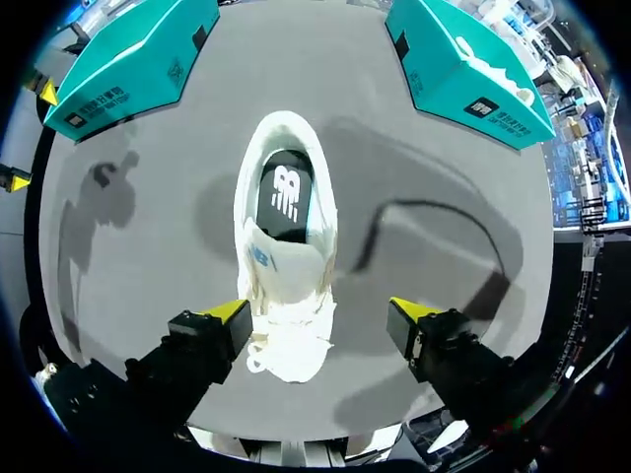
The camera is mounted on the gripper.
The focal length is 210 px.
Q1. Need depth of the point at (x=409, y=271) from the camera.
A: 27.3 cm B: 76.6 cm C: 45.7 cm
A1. A

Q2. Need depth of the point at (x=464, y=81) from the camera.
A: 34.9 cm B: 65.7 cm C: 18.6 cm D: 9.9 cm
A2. C

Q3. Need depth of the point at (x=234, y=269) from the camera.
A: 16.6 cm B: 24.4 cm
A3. B

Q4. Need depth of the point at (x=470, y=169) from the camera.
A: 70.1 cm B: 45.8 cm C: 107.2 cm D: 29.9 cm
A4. D

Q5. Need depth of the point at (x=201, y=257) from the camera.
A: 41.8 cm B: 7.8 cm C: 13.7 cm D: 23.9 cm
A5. D

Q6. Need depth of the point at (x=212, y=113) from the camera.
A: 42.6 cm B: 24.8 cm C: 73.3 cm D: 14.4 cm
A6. B

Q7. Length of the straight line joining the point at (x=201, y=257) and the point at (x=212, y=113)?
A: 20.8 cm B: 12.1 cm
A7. A

